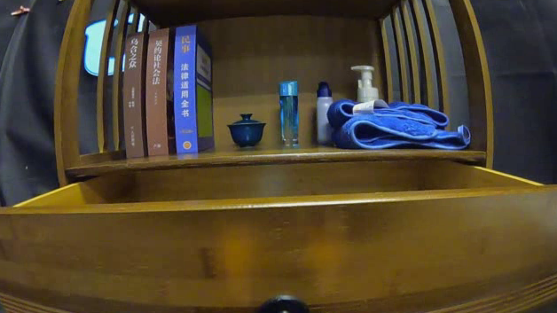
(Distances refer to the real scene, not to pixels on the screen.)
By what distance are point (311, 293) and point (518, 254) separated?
0.147 metres

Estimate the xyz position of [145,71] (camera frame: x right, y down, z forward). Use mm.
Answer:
(-232, -180, 456)

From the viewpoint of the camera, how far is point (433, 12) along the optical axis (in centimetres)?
39.1

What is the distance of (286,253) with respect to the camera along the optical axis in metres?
0.131

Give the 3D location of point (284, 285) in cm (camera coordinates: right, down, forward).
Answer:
(0.2, 7.3, 13.1)

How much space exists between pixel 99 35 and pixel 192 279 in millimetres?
1201

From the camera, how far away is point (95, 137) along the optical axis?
3.022 feet

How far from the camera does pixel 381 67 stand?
0.632 metres

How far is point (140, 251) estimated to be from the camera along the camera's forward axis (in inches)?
5.10

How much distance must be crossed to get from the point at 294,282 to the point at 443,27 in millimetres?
1159

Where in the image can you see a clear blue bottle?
[289,113]

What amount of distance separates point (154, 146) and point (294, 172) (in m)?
0.272

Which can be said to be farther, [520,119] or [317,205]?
[520,119]

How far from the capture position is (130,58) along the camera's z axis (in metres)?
0.443

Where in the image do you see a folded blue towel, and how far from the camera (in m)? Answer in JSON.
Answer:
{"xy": [394, 127], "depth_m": 0.343}

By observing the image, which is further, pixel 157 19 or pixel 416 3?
pixel 157 19

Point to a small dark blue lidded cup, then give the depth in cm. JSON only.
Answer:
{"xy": [247, 129], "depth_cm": 53.4}

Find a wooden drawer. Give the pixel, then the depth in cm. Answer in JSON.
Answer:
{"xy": [283, 262], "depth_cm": 13.1}

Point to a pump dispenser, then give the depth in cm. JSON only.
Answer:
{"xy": [365, 84], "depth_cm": 55.4}

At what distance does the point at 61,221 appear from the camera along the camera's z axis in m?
0.129

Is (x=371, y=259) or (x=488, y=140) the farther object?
(x=488, y=140)

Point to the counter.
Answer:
(212, 157)

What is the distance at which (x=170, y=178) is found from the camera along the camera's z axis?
1.137ft
